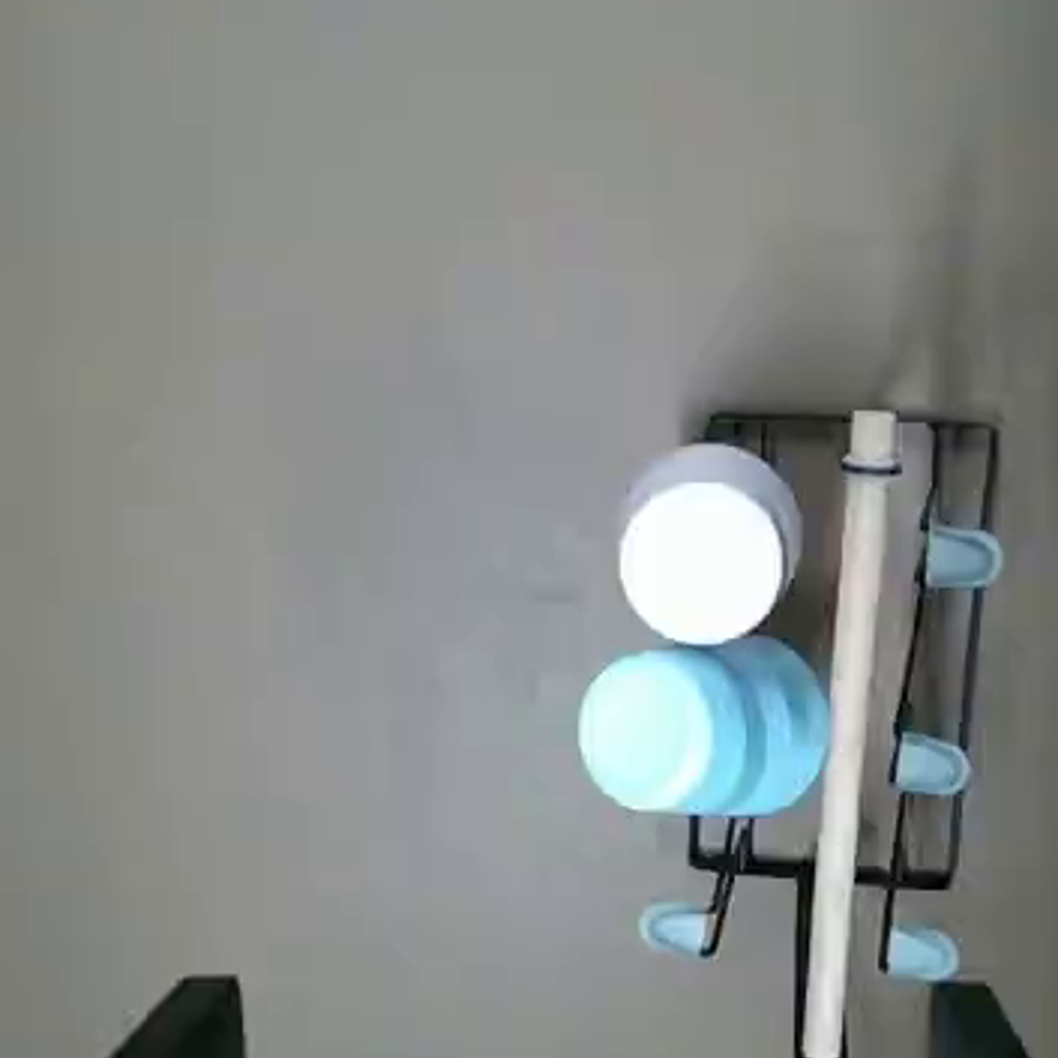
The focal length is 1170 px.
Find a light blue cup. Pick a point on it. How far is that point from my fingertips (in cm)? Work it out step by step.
Where the fingertips would meet: pixel (594, 996), depth ≈ 15.6 cm
Light blue cup: pixel (687, 729), depth ≈ 40.6 cm
Ahead = object depth - fingertip depth = 40.6 - 15.6 = 25.0 cm
Right of the fingertips ≈ 1.9 cm
Down from the fingertips ≈ -1.2 cm
Straight-line distance = √(ahead² + right² + down²) = √(25.0² + 1.9² + (-1.2)²) = 25.1 cm
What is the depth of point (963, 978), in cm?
58.7
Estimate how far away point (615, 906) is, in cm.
60.6
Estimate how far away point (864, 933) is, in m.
0.59
